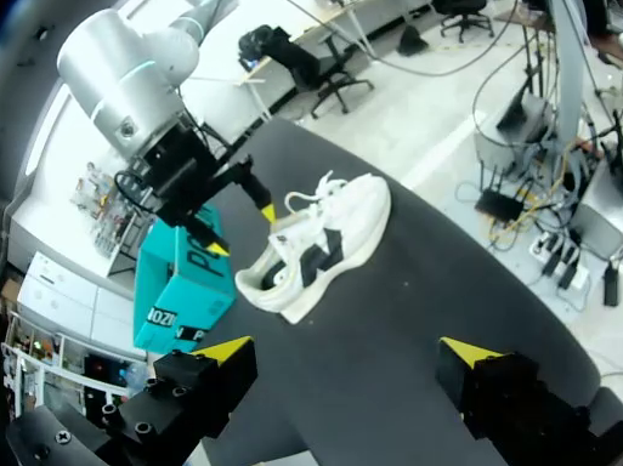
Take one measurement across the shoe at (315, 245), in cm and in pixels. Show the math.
Actual size ~ 26.0 cm
Edge pixels: (273, 312), (361, 176)
Apparent size = sqrt((361 - 273)**2 + (312 - 176)**2) = 162 px
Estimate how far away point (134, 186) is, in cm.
205.5
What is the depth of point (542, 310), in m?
0.245
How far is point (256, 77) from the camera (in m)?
2.522
